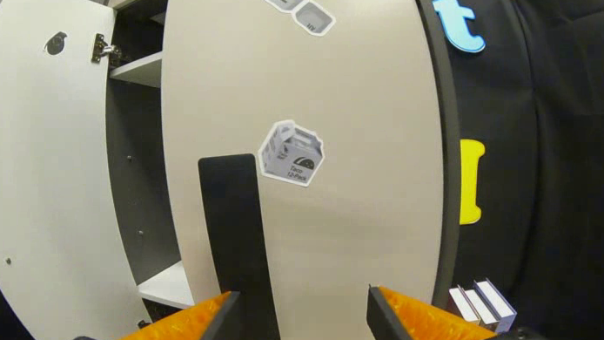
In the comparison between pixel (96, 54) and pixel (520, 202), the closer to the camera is pixel (96, 54).
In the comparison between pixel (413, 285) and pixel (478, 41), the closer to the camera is pixel (413, 285).
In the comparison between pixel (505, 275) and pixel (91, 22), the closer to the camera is pixel (91, 22).
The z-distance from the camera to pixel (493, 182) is 0.82m.
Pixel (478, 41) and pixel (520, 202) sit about 0.69m from each other.
